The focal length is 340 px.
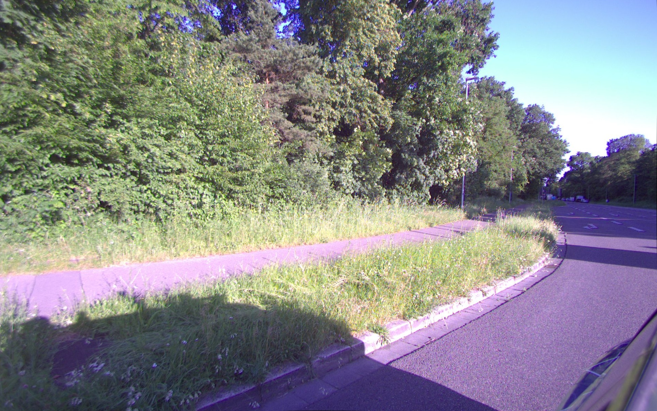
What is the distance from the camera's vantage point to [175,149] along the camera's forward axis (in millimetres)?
7900

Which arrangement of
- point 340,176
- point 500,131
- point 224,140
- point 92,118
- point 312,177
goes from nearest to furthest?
point 92,118
point 224,140
point 312,177
point 340,176
point 500,131

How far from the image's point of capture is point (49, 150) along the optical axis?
6640mm

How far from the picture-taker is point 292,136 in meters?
14.4

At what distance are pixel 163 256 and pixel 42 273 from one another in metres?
1.82

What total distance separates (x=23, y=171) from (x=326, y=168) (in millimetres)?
9841

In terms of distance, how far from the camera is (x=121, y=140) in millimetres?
7369

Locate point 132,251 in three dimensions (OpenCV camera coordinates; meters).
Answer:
(-3.69, 0.92, 6.55)

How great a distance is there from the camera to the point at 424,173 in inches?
723

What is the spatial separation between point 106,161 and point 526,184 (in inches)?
2630

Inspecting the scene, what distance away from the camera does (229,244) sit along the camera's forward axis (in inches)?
297

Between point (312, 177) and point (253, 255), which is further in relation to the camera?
point (312, 177)

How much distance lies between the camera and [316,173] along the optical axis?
42.8 feet

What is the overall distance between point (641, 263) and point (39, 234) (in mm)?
12868

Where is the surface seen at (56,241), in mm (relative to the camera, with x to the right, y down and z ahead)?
(-5107, 740, 6488)

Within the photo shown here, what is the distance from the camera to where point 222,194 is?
9.12 metres

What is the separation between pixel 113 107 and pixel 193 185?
246 centimetres

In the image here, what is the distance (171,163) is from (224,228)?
2.00 m

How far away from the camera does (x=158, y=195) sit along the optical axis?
788 cm

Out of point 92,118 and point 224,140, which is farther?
point 224,140

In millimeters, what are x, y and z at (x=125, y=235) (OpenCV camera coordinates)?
(-4200, 696, 7182)

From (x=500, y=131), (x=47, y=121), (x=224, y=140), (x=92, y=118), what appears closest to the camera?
(x=47, y=121)
